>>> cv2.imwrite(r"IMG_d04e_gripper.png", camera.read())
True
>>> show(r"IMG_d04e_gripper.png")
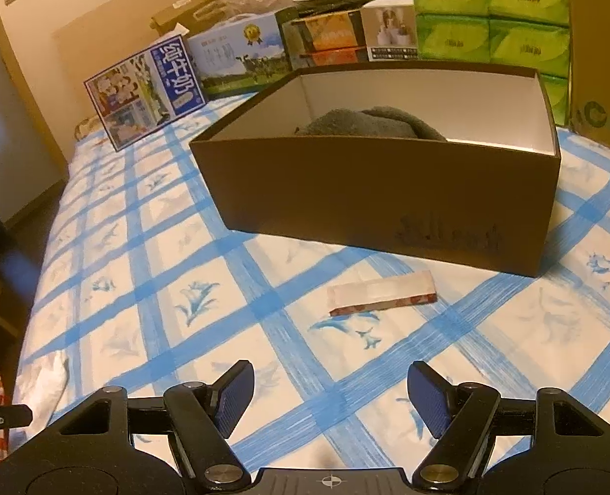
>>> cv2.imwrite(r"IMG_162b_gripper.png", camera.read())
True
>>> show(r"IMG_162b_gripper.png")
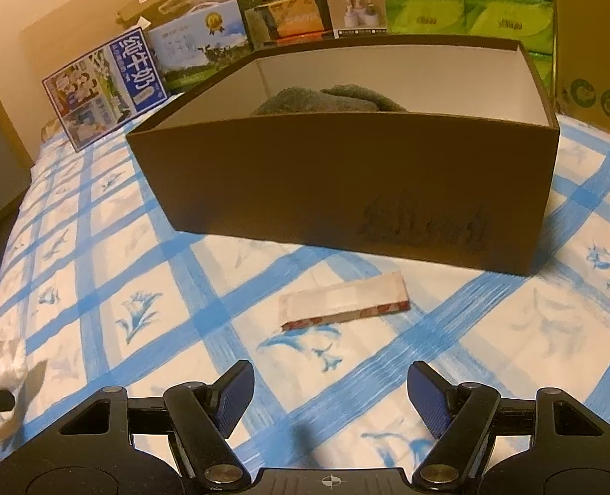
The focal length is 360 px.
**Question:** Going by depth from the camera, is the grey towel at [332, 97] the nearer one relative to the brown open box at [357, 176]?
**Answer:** No

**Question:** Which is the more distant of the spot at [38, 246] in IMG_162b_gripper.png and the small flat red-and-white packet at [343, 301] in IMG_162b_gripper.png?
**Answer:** The spot at [38, 246] in IMG_162b_gripper.png

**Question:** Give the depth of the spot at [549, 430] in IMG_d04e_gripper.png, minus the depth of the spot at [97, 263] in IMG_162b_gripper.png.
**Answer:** -31.8 cm

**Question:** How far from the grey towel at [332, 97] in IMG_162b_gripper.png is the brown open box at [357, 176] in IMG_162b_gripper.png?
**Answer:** Around 11.8 cm

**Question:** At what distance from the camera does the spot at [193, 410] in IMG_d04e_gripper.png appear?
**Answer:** Around 8.0 cm

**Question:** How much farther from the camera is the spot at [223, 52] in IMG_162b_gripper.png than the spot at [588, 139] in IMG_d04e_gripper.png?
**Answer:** 36.6 cm

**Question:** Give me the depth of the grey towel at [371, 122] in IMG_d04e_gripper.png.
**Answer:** Around 35.6 cm

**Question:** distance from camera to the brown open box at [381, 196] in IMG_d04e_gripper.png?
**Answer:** Around 29.5 cm

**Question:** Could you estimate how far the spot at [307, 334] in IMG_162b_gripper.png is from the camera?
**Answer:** Around 24.3 cm

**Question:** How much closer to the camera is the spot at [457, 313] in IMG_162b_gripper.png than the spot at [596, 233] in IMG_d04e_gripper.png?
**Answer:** 5.7 cm

